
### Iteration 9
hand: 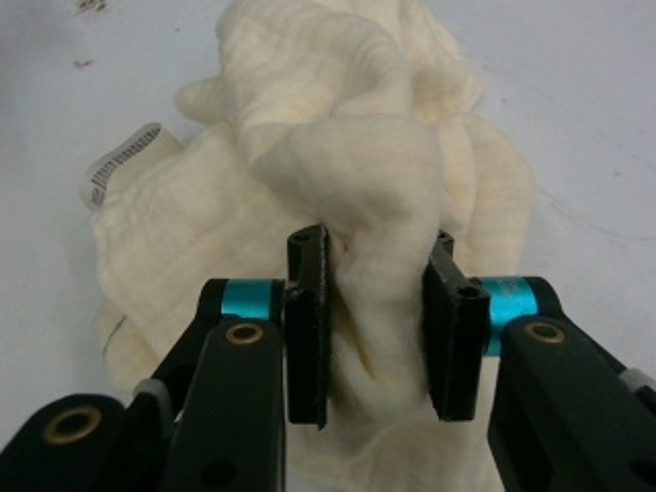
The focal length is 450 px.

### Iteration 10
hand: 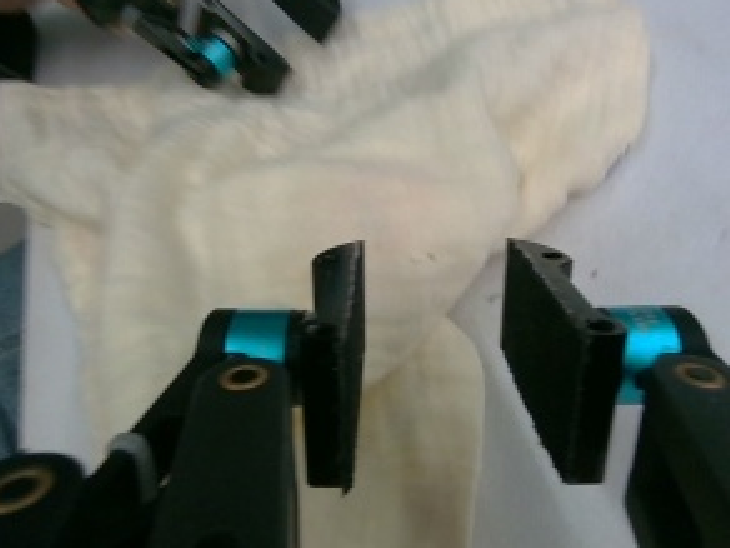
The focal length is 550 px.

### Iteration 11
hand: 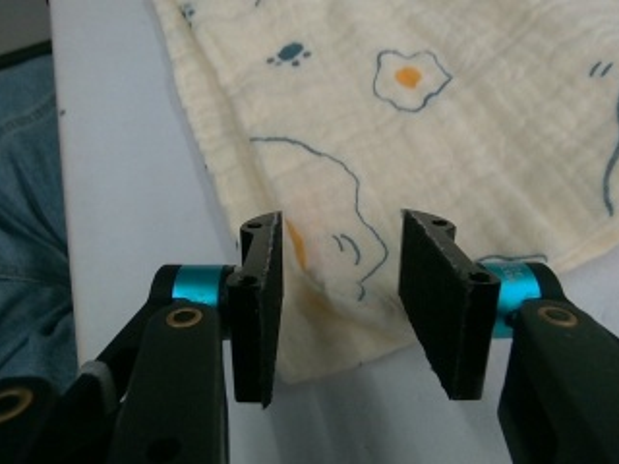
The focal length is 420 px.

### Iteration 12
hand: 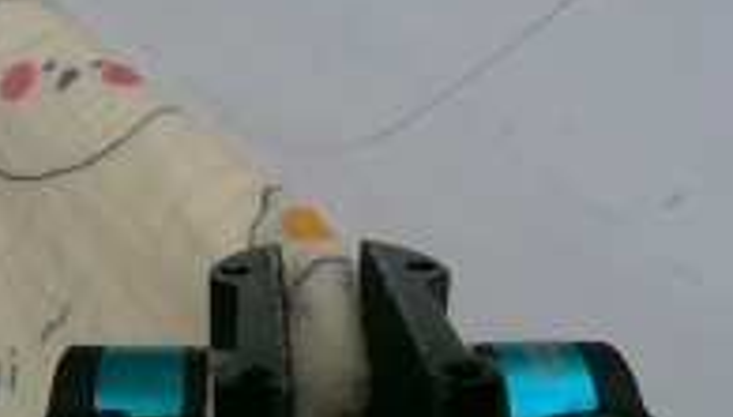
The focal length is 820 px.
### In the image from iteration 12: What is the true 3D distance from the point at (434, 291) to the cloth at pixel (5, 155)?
0.089 meters

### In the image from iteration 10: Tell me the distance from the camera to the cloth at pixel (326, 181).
0.184 meters

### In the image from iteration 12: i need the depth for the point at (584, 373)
0.082 meters

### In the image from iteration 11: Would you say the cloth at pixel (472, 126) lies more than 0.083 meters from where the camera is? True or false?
true

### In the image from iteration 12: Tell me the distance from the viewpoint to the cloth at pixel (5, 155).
0.144 meters

